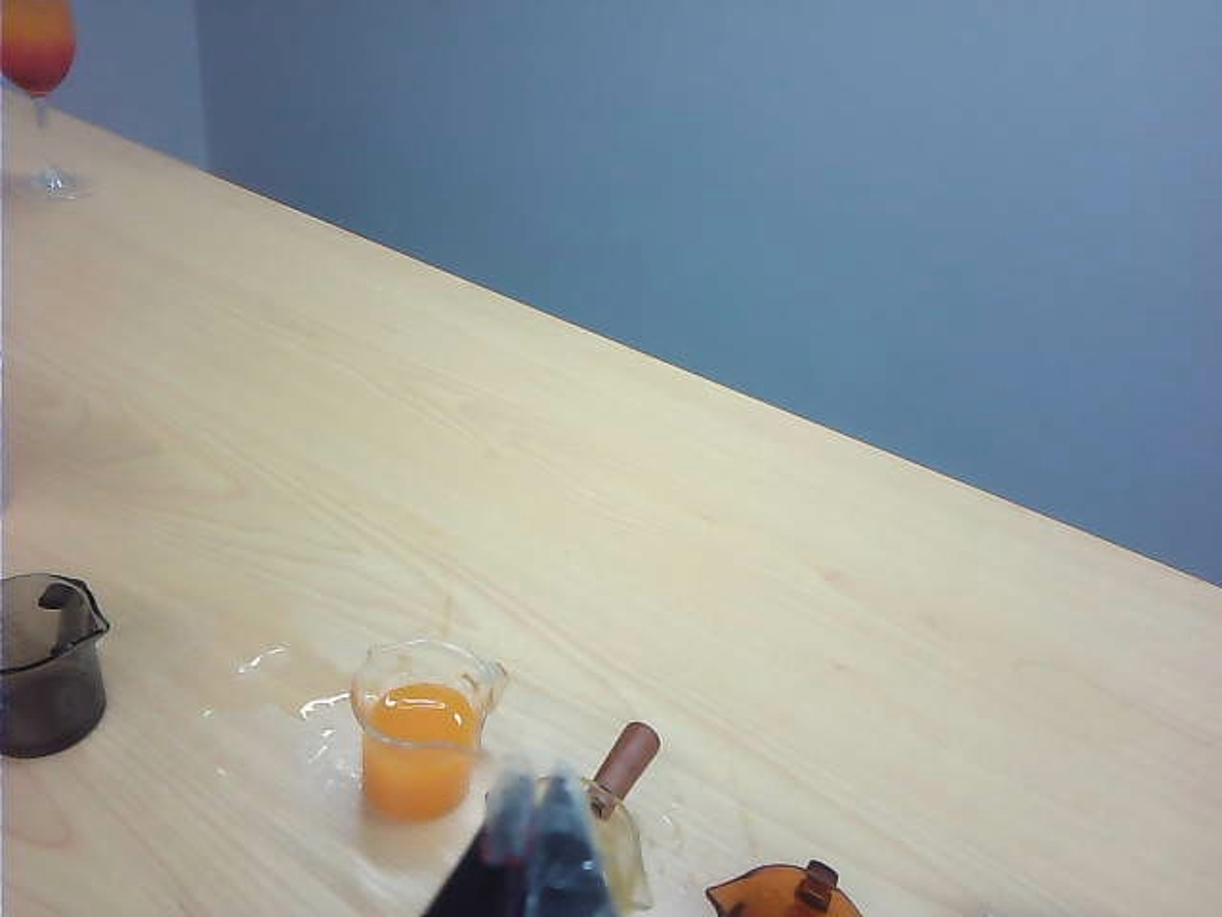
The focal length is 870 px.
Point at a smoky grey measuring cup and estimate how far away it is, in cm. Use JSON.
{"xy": [42, 658], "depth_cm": 39.8}
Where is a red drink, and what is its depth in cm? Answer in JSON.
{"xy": [39, 50], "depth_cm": 78.4}
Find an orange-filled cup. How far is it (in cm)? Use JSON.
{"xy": [421, 736], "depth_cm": 38.0}
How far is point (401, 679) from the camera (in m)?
0.452
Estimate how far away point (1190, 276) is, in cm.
97.4
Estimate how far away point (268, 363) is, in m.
0.679
